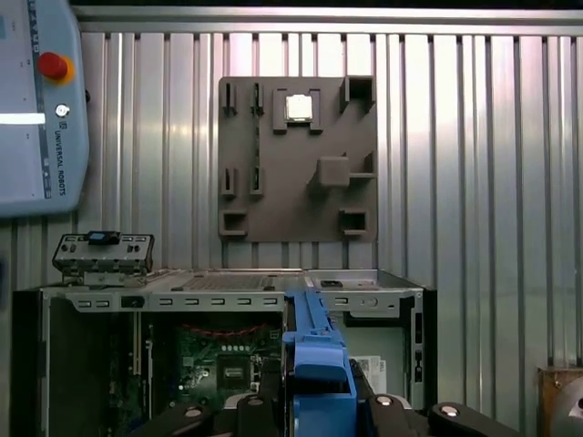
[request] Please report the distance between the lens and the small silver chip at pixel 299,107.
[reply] 459 millimeters
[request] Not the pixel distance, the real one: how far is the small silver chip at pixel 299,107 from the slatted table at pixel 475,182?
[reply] 255 millimeters
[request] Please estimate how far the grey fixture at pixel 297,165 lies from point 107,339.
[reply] 324 millimeters
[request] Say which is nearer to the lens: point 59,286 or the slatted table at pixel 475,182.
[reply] point 59,286
